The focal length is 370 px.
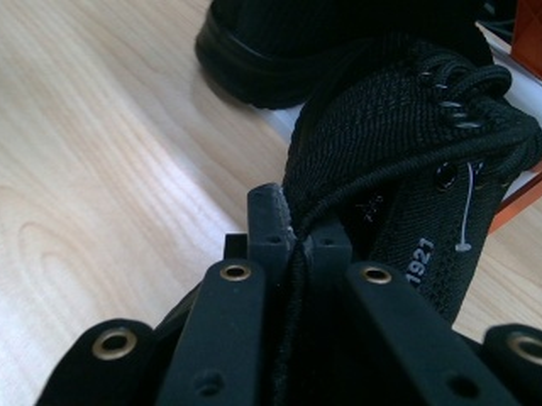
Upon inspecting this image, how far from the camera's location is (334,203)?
97 mm

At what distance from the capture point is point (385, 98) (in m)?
0.119

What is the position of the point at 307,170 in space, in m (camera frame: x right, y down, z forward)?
(0.011, -0.010, 0.115)

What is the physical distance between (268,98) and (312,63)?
0.037m

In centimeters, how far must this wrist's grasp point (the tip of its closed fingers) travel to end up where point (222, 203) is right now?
11.9

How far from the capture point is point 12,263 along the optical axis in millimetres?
182

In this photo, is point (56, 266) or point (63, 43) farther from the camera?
point (63, 43)

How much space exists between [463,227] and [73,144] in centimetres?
21.7

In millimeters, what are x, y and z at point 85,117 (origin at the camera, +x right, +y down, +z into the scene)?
(-122, -56, 235)

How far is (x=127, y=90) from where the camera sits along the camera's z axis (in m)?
0.253

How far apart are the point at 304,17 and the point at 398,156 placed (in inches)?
6.05

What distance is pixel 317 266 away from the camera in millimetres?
83

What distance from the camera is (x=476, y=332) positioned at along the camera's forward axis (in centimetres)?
22.5

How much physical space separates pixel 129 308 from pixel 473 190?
0.163 m

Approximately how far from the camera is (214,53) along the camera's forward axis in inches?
9.10

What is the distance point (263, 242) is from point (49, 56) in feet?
0.838

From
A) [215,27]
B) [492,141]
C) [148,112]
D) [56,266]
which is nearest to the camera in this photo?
[492,141]

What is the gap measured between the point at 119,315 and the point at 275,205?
126 millimetres

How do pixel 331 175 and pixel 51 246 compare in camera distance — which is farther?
pixel 51 246

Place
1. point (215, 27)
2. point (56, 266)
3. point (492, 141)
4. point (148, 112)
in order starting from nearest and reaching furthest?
1. point (492, 141)
2. point (56, 266)
3. point (215, 27)
4. point (148, 112)

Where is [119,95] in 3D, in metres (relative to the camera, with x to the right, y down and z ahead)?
(-0.105, -0.074, 0.249)

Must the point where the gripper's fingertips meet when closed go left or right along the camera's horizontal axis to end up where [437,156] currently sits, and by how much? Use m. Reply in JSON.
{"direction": "right", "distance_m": 0.039}

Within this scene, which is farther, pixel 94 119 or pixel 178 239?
pixel 94 119

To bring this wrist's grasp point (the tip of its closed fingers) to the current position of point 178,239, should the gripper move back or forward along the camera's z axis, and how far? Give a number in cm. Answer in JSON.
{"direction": "forward", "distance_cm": 9.7}

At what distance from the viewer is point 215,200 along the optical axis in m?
0.227

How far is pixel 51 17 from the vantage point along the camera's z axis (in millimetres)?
269

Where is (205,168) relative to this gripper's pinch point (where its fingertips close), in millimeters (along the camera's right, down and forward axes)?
(-46, -29, 124)
